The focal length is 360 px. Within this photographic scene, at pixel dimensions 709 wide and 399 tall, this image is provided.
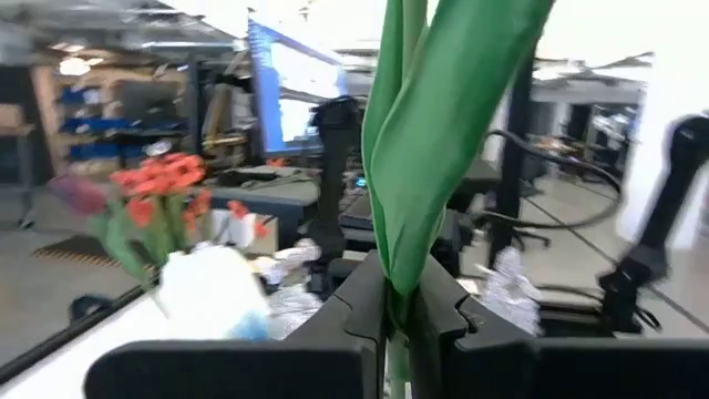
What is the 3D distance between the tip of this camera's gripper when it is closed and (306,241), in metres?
0.619

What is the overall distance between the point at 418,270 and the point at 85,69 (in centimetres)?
563.1

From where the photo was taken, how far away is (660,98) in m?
3.704

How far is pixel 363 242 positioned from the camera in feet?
3.312

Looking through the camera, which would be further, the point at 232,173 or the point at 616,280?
the point at 232,173

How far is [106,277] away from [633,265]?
3.175 m

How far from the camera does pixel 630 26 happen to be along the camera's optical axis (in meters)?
4.186

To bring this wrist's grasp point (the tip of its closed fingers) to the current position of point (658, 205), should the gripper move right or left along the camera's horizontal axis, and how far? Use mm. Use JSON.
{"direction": "right", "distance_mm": 558}

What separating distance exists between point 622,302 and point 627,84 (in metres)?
5.222

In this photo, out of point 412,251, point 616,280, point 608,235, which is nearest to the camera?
point 412,251

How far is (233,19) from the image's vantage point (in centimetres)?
461.3

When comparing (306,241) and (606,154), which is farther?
(606,154)

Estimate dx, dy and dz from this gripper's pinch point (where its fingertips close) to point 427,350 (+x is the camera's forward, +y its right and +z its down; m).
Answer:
(-0.040, 0.003, 0.010)

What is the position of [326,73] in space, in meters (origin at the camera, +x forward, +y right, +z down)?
(1.430, -0.126, -0.516)

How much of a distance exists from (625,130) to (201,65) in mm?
5418

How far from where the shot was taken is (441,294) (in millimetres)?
76

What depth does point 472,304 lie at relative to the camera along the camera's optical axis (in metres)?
0.071

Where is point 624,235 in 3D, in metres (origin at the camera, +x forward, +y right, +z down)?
(4.061, 3.046, 0.370)

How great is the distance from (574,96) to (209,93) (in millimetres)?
5059

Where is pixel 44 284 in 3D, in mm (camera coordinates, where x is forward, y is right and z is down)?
(2546, -2244, 582)

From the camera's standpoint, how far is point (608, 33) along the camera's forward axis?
4.259 m

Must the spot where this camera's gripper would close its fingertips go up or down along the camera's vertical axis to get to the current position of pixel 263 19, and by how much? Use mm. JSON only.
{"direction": "up", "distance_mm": 553}

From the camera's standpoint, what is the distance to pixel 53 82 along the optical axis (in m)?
4.140

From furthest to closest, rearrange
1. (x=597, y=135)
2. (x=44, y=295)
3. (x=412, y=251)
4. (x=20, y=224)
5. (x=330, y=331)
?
(x=597, y=135)
(x=20, y=224)
(x=44, y=295)
(x=412, y=251)
(x=330, y=331)

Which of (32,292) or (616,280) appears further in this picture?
(32,292)

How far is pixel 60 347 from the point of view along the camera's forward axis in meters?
0.576

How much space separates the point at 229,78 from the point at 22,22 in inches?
192.89
